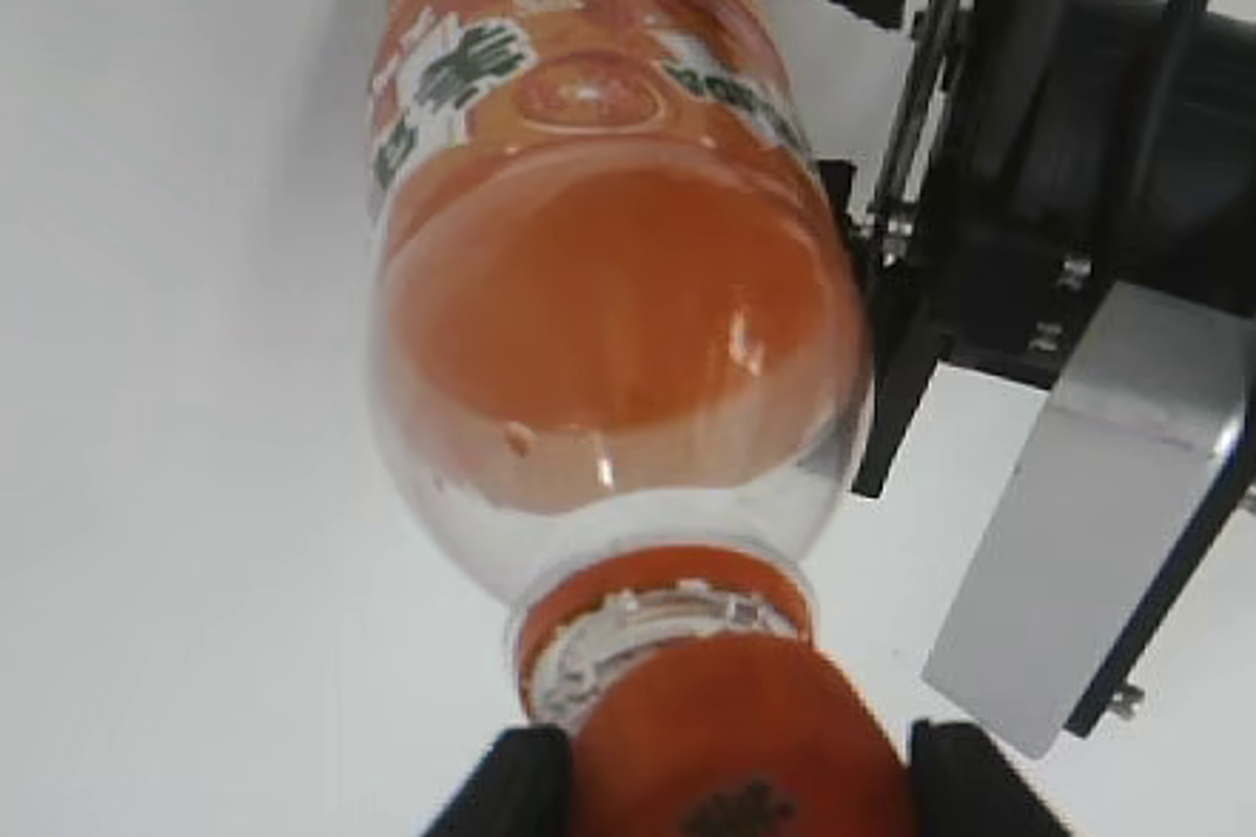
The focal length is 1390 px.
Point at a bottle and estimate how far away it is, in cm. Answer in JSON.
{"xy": [613, 320], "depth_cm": 14.2}
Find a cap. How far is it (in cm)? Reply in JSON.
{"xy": [747, 827], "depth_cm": 10.6}
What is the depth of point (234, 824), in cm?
48.0
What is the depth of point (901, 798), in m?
0.112
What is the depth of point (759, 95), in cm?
17.9
